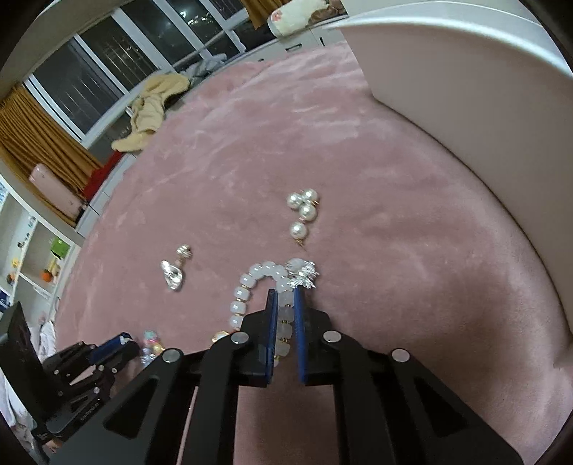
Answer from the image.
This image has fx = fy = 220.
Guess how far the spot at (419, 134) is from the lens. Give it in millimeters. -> 140
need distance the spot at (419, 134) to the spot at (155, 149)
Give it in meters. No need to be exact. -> 0.50
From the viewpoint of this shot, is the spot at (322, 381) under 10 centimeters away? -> Yes
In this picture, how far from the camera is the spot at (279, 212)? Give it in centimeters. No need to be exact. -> 17
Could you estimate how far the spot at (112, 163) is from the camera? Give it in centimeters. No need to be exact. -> 121
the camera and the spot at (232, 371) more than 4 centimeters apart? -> Yes
